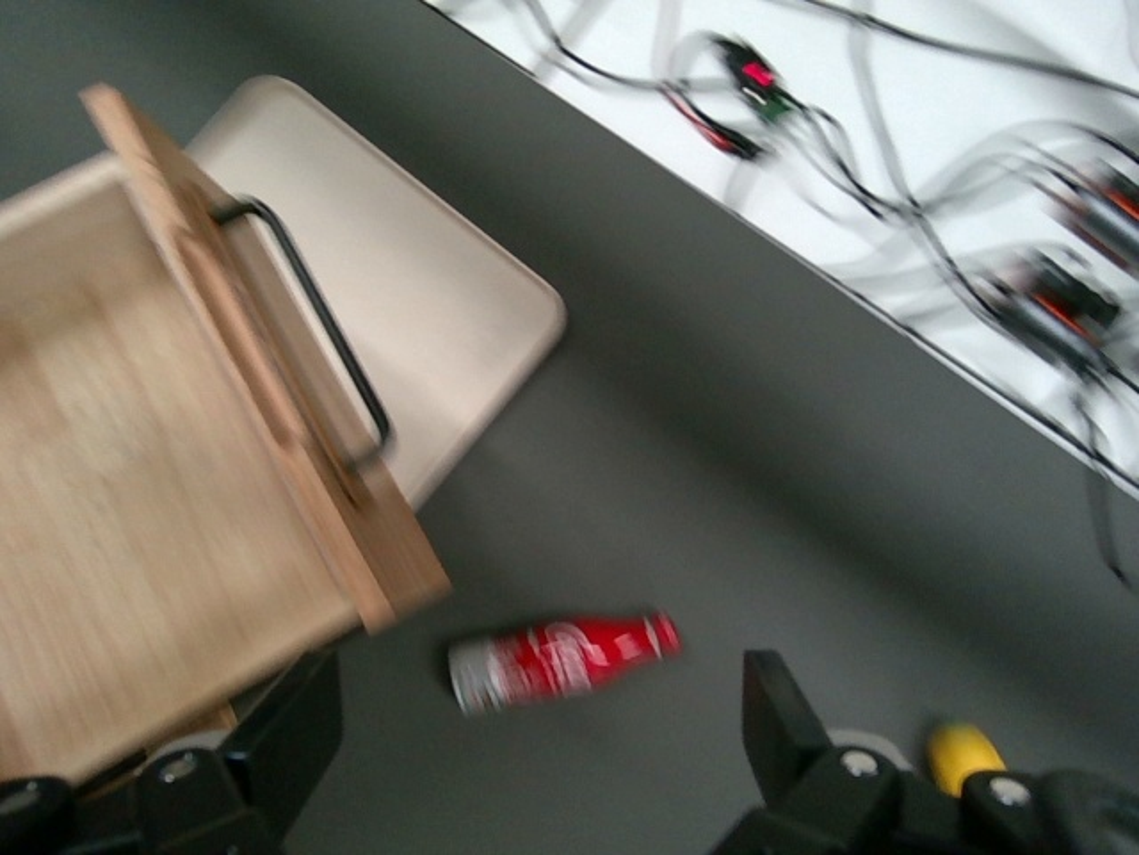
What's the as-the-crow-flies distance from the red bottle at x=561, y=659 to the drawer at x=143, y=533 in centimeters?
Answer: 33.7 centimetres
What is the longest measurement of the red bottle in centimeters?
Answer: 20.2 centimetres
depth from camera for the red bottle
Use centimeters.
Answer: 58.2 centimetres
Jaw opening for the red bottle in centimeters?
Answer: 6.2 centimetres
What's the camera's distance to the drawer in centimeters?
Answer: 37.5 centimetres
